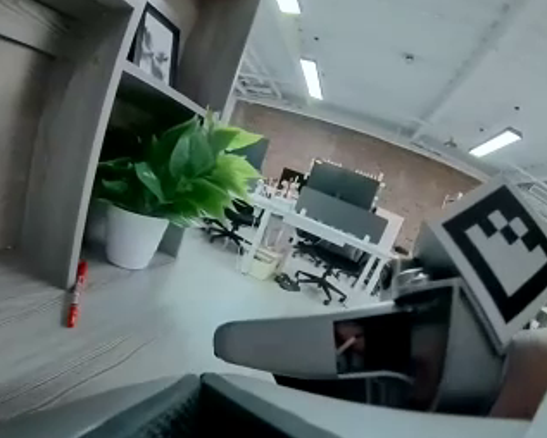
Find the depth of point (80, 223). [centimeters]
23.2 cm or so.
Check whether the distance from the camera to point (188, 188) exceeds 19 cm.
Yes
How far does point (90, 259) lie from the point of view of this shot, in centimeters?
33.5 cm, roughly.
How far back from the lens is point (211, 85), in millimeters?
449 mm or so.
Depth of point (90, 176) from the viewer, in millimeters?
About 227 mm from the camera.
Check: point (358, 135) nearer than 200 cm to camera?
No
